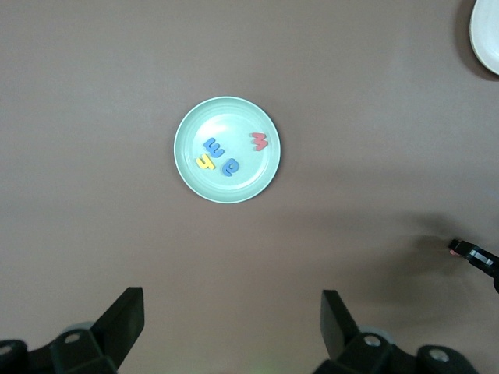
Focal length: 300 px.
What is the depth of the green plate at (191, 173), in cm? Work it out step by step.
True size: about 20.0 cm
Edge pixels: (173, 150), (280, 150)
Size in the image = 280 - 173 = 107 px
Depth = focal length * true size / size in the image = 300 * 20.0 / 107 = 56.1 cm
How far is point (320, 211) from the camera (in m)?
0.61
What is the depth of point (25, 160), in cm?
59.2
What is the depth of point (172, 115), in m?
0.58
